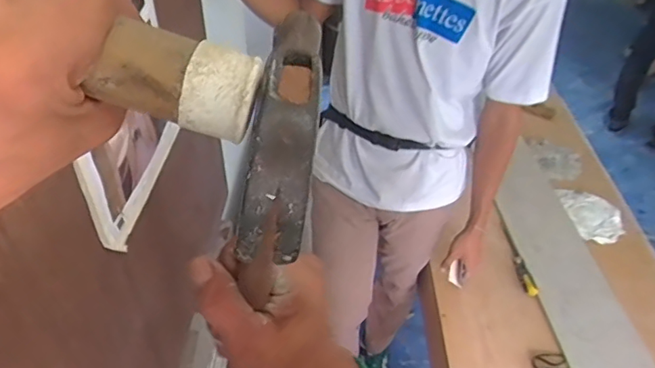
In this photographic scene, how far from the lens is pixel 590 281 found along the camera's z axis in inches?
52.05

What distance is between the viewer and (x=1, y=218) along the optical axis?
0.43 metres

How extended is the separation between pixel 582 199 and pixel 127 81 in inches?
63.94

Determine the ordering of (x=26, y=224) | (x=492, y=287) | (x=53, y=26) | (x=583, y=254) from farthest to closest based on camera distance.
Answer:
(x=583, y=254) → (x=492, y=287) → (x=26, y=224) → (x=53, y=26)

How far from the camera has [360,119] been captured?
1111 millimetres

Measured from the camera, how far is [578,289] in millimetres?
1287

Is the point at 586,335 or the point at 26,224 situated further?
the point at 586,335

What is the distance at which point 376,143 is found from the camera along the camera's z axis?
1.11 m

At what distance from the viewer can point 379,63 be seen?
1.01 meters

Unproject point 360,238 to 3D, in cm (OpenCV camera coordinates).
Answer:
(7.8, 12.9, 124.7)

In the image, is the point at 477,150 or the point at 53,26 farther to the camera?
the point at 477,150

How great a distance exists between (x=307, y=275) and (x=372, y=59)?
2.466 ft

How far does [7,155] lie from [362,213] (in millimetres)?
1053

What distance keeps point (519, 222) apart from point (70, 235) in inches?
47.99

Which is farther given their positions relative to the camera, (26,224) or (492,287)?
(492,287)

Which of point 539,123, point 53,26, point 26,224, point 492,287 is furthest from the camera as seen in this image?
point 539,123

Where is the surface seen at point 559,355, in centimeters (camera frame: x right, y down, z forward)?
(51.8, 38.2, 117.1)

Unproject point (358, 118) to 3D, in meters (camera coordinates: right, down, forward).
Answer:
(0.067, -0.140, 1.114)

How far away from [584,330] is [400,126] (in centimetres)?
65.5

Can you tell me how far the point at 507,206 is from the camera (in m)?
1.51

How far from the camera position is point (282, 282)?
329 millimetres

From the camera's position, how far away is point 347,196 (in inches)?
46.92

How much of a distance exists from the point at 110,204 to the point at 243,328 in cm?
40.8
